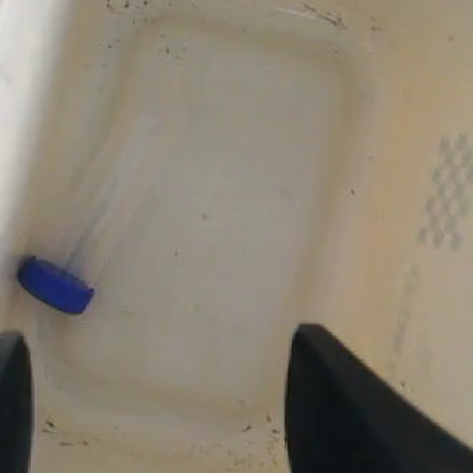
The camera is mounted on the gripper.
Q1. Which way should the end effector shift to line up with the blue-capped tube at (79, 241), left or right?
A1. left

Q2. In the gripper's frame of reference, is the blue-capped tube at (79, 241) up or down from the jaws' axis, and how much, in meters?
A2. down: 0.071 m

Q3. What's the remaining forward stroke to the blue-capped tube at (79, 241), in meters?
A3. approx. 0.212 m

